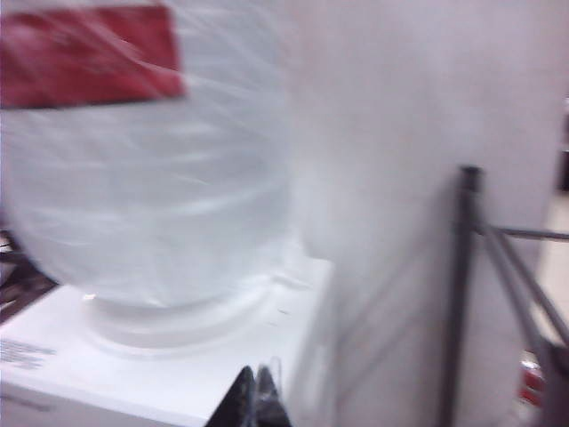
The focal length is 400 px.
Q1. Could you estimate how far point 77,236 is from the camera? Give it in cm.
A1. I'd say 28.8 centimetres.

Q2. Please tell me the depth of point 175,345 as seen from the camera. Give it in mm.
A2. 363 millimetres from the camera.

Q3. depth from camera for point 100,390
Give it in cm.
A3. Looks like 32.3 centimetres.

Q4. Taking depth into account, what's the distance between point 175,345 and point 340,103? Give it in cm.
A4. About 32.1 centimetres.

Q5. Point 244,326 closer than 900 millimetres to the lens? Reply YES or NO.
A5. YES.

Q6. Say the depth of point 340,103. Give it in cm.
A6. Somewhere near 48.4 centimetres.

